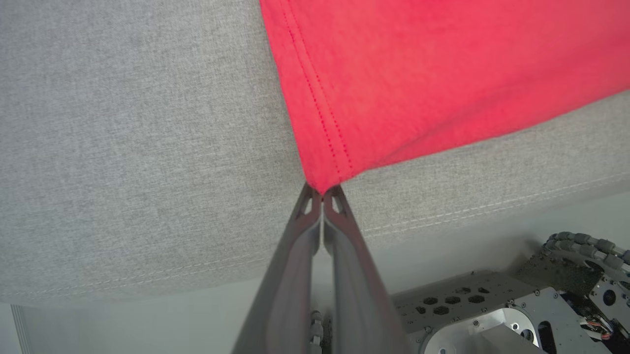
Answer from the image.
Distance of the spot at x=68, y=159 from camera < 30 cm? Reply YES or NO. Answer: YES
Could you estimate how far the spot at x=173, y=139 is from the camera? No need to be exact. Answer: 15 cm, roughly.
Find the distance between the spot at x=59, y=286 and the camera. No need to be exact. Answer: That's 16 cm.
Camera-to-spot at x=57, y=124 range? No need to be exact. Answer: It's 15 cm away.
How far apart are the spot at x=68, y=159 and the spot at x=59, y=286 in real space, point to point? No need to be exact. Answer: About 9 cm, straight-line.
Let me know the depth of the spot at x=226, y=209. No need to be exact. Answer: It's 15 cm away.
